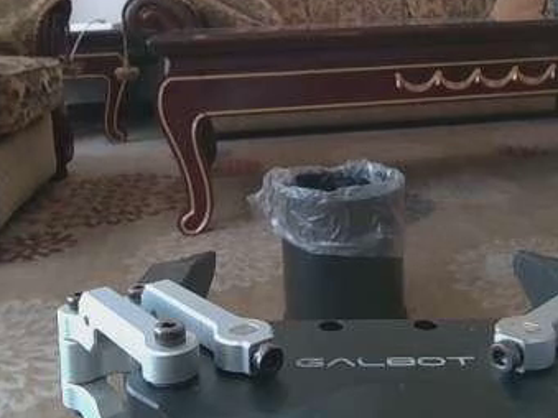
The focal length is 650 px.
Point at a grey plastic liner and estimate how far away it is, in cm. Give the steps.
Pixel: (344, 209)
Endpoints: (257, 208), (404, 208)
Size in the image = 404 − 257 = 147 px
Actual size ≈ 25.7 cm
Distance = focal length × actual size ÷ size in the image = 650 × 25.7 ÷ 147 = 113.6 cm
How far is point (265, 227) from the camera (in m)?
1.72
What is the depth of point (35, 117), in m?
1.82
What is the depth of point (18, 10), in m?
2.12
